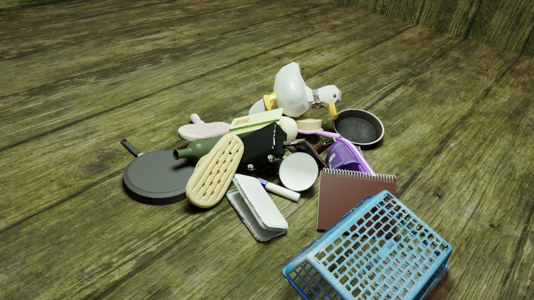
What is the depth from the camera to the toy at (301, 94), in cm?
134.4
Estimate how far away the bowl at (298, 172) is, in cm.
114.8
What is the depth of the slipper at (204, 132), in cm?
128.3
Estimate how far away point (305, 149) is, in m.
1.16
